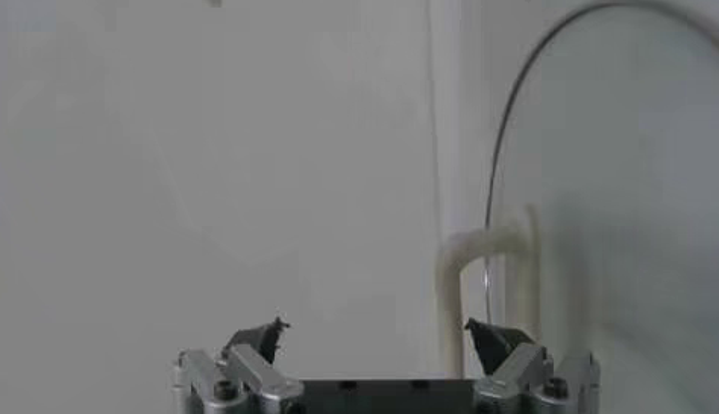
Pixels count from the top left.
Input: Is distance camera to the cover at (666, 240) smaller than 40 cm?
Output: yes
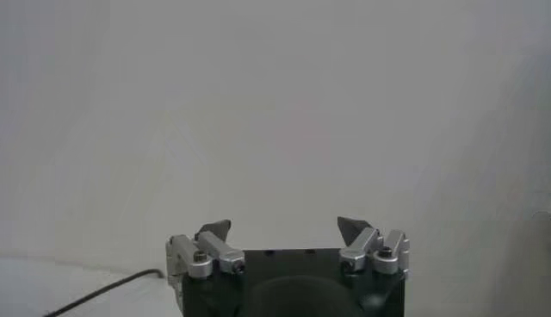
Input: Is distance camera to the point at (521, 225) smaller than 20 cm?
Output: no
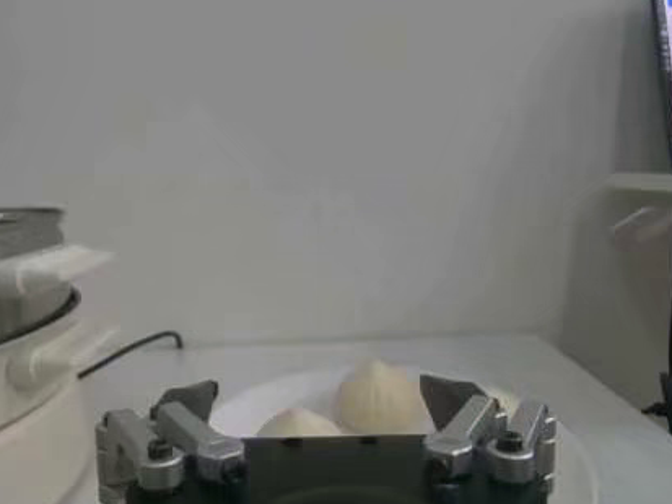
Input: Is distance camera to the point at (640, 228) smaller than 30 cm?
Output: no
